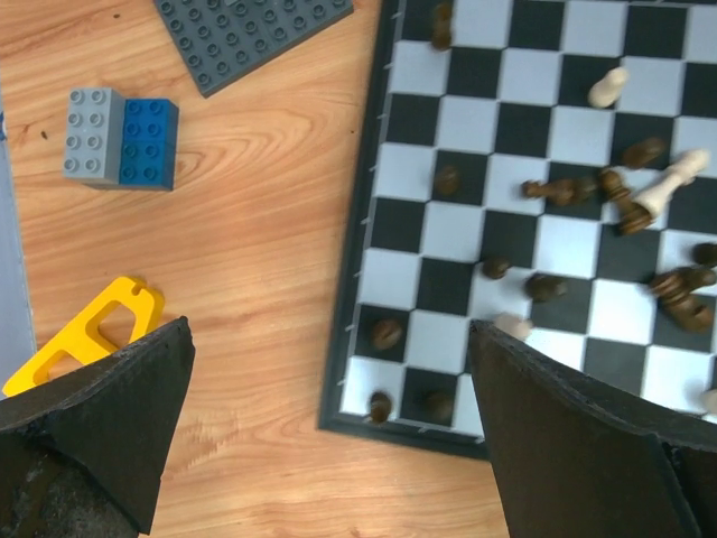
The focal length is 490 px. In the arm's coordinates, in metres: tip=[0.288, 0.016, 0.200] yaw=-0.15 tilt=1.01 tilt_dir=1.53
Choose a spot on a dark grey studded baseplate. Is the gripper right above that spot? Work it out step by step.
Dark grey studded baseplate: pixel (232, 34)
Going straight down, the gripper lands at: (373, 328)
Gap right in the picture: about -0.103 m
Gap up in the picture: about 0.212 m
Picture right, in the arm's axes = (cos(yaw), sin(yaw)) = (cos(-0.15), sin(-0.15)) = (0.989, -0.149)
Picture up, in the arm's axes = (-sin(yaw), cos(yaw)) = (0.149, 0.989)
Move = gap right * picture right + gap up * picture up = -0.103 * (0.989, -0.149) + 0.212 * (0.149, 0.989) = (-0.070, 0.225) m
New position = tip + move = (0.288, 0.016) + (-0.070, 0.225) = (0.218, 0.241) m
Length of the move = sqrt((-0.070)^2 + 0.225^2) = 0.236 m
Lined up (within 0.02 m)? 0.236 >= 0.02, so no
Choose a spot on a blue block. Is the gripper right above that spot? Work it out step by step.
Blue block: pixel (149, 135)
Going straight down, the gripper lands at: (373, 328)
Gap right in the picture: about -0.160 m
Gap up in the picture: about 0.136 m
Picture right, in the arm's axes = (cos(yaw), sin(yaw)) = (cos(-0.15), sin(-0.15)) = (0.989, -0.149)
Picture up, in the arm's axes = (-sin(yaw), cos(yaw)) = (0.149, 0.989)
Move = gap right * picture right + gap up * picture up = -0.160 * (0.989, -0.149) + 0.136 * (0.149, 0.989) = (-0.138, 0.158) m
New position = tip + move = (0.288, 0.016) + (-0.138, 0.158) = (0.150, 0.174) m
Length of the move = sqrt((-0.138)^2 + 0.158^2) = 0.210 m
Lined up (within 0.02 m)? 0.210 >= 0.02, so no
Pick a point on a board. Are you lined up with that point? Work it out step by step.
Board: pixel (475, 107)
Going straight down, the gripper lands at: (373, 328)
Gap right in the picture: about 0.068 m
Gap up in the picture: about 0.147 m
Picture right, in the arm's axes = (cos(yaw), sin(yaw)) = (cos(-0.15), sin(-0.15)) = (0.989, -0.149)
Picture up, in the arm's axes = (-sin(yaw), cos(yaw)) = (0.149, 0.989)
Move = gap right * picture right + gap up * picture up = 0.068 * (0.989, -0.149) + 0.147 * (0.149, 0.989) = (0.089, 0.135) m
New position = tip + move = (0.288, 0.016) + (0.089, 0.135) = (0.377, 0.151) m
Length of the move = sqrt(0.089^2 + 0.135^2) = 0.162 m
Lined up (within 0.02 m)? 0.162 >= 0.02, so no
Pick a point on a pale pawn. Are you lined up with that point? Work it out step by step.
Pale pawn: pixel (607, 89)
Going straight down, the gripper lands at: (373, 328)
Gap right in the picture: about 0.148 m
Gap up in the picture: about 0.151 m
Picture right, in the arm's axes = (cos(yaw), sin(yaw)) = (cos(-0.15), sin(-0.15)) = (0.989, -0.149)
Picture up, in the arm's axes = (-sin(yaw), cos(yaw)) = (0.149, 0.989)
Move = gap right * picture right + gap up * picture up = 0.148 * (0.989, -0.149) + 0.151 * (0.149, 0.989) = (0.169, 0.127) m
New position = tip + move = (0.288, 0.016) + (0.169, 0.127) = (0.457, 0.143) m
Length of the move = sqrt(0.169^2 + 0.127^2) = 0.211 m
Lined up (within 0.02 m)? 0.211 >= 0.02, so no
